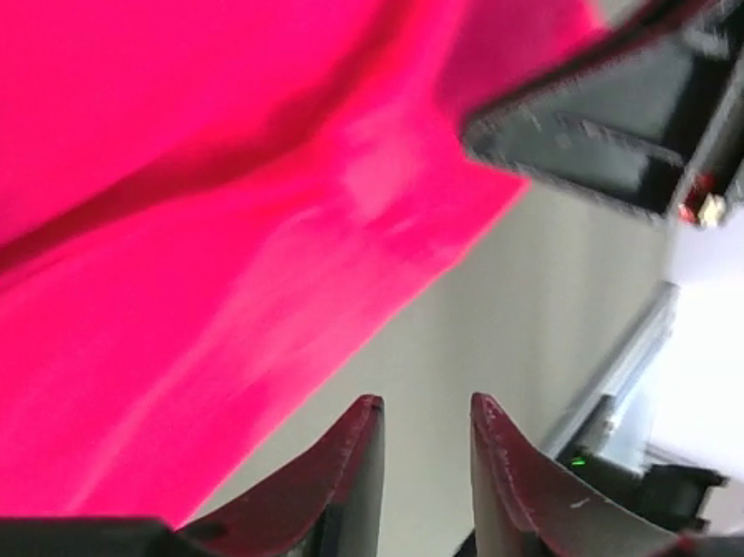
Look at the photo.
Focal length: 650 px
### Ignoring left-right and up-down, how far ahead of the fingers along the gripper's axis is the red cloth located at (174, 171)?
Around 6.5 centimeters to go.

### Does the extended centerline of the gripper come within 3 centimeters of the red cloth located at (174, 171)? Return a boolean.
False

